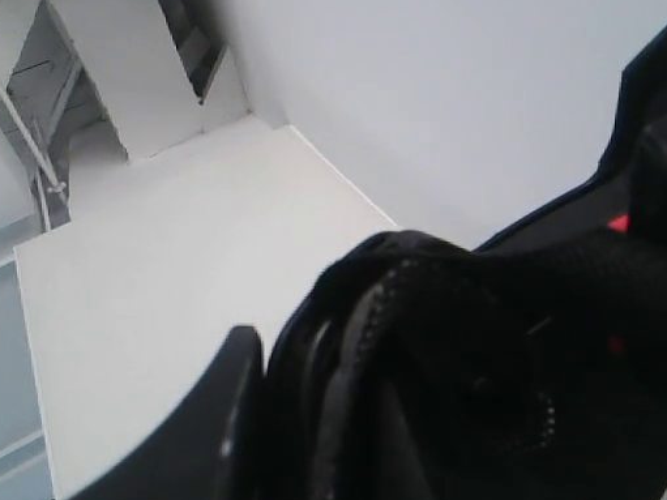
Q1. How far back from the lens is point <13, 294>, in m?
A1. 1.794 metres

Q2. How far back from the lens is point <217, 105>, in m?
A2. 1.763 metres

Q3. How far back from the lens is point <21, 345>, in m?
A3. 1.921 metres

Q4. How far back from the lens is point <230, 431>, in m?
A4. 0.081 metres

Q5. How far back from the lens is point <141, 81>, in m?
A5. 1.635 metres

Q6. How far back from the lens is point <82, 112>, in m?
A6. 1.841 metres

